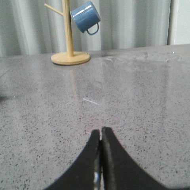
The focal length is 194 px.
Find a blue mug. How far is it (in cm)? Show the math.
Location: (85, 17)
Edge pixels: (76, 26), (98, 13)
Size in the image = sqrt((98 - 76)^2 + (26 - 13)^2) = 26 px
Physical size: about 7.4 cm
Depth = focal length * physical size / size in the image = 194 * 7.4 / 26 = 55.2 cm
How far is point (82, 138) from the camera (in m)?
0.265
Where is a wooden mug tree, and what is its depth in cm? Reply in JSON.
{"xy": [70, 57], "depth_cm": 63.3}
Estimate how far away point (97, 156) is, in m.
0.084
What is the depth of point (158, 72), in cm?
50.1
